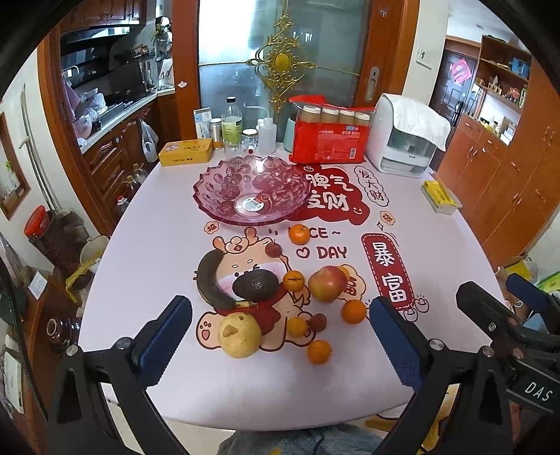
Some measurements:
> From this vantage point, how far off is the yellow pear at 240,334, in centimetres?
Its depth is about 28.3 cm.
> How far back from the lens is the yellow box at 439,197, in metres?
0.586 m or so.
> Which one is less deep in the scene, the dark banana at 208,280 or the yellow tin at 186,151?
The dark banana.
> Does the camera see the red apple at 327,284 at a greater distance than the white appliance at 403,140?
no
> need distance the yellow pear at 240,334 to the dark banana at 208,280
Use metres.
Approximately 0.126 m.
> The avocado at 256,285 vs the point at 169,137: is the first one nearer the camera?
yes
